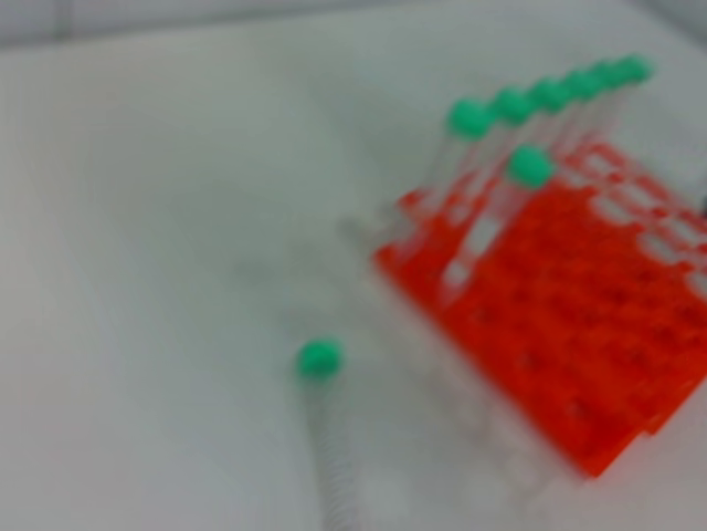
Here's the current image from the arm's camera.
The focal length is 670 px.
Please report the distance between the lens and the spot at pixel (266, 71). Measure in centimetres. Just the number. 50.5
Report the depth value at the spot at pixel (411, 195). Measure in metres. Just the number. 0.370
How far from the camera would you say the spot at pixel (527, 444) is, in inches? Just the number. 13.8
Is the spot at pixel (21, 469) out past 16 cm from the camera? Yes
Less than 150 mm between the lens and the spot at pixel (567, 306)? No
